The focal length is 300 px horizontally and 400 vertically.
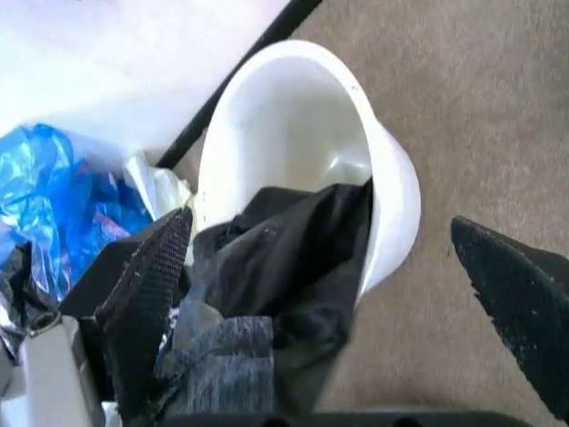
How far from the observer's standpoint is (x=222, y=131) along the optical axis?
1.333ft

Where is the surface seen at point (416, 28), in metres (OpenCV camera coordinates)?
(0.223, -0.234, 0.500)

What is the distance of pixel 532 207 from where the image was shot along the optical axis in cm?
40.3

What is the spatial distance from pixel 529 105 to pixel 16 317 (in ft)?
3.584

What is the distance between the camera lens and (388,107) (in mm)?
526

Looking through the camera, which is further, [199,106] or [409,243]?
[199,106]

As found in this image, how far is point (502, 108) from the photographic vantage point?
42.5cm

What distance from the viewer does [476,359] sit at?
1.442 feet

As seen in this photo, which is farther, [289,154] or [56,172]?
[56,172]

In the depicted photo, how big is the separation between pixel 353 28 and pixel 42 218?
714 mm

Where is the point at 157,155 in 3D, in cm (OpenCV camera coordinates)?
(-37.2, -12.6, 86.9)

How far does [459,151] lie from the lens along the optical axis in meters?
0.457

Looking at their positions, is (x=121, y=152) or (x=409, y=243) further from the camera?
(x=121, y=152)

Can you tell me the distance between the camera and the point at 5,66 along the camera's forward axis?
19.79 inches

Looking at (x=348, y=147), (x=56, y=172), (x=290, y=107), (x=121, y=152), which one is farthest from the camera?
(x=121, y=152)

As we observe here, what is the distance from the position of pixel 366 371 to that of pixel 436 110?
358 millimetres

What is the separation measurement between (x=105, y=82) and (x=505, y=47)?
2.319 ft

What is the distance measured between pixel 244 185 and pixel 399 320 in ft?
1.023

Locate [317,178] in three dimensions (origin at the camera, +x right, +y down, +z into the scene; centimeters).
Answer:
(6.2, -4.9, 55.6)

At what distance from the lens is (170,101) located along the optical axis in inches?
28.04

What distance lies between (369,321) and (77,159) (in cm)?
71.4

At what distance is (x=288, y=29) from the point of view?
2.118ft

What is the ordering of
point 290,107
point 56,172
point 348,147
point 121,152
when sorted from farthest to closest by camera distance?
point 121,152, point 56,172, point 348,147, point 290,107
